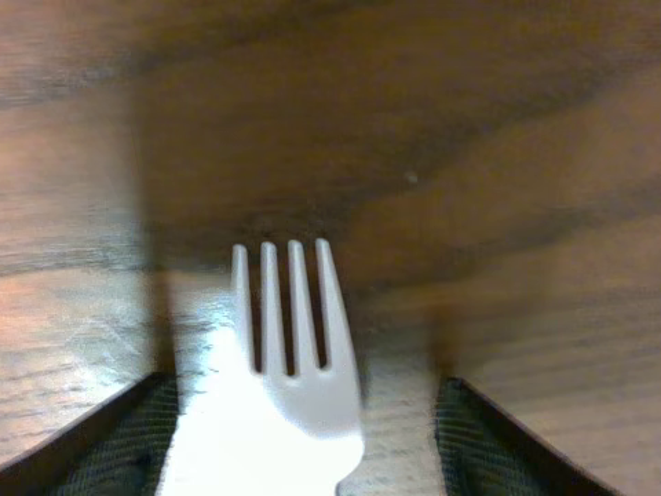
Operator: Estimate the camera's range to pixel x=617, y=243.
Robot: 0.090 m.
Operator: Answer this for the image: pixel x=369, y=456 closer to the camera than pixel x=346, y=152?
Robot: Nope.
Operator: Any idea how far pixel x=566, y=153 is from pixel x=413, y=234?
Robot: 0.031 m.
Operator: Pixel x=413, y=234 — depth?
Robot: 0.087 m.
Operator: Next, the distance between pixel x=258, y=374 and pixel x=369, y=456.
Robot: 0.037 m.
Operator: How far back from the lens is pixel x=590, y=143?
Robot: 0.083 m.
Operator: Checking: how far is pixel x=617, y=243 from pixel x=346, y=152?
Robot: 0.056 m.
